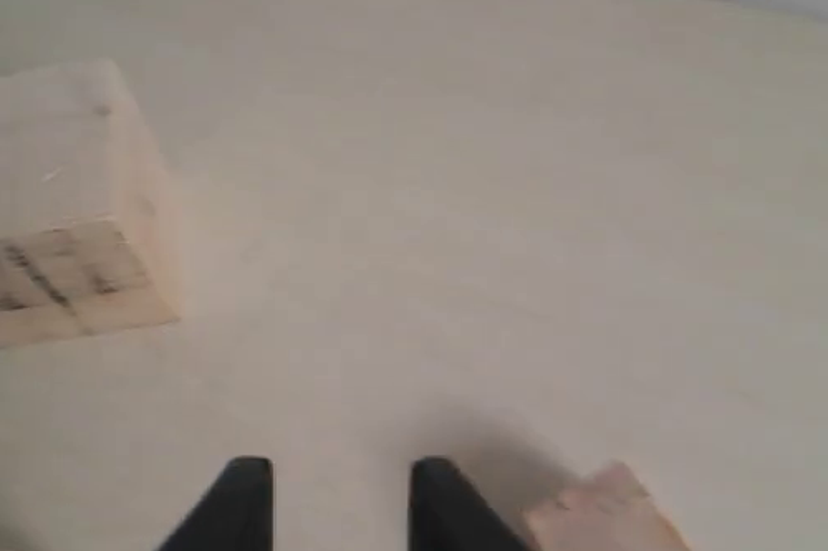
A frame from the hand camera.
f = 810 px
lateral and vertical fingertip move to the smallest - Right: 8.5 centimeters; down: 8.5 centimeters.
lateral and vertical fingertip move to the largest cube - Left: 10.4 centimeters; up: 0.1 centimeters.
remaining stroke from the fingertips to the smallest - 10.3 centimeters.
camera-to-largest cube distance - 28.9 centimeters.
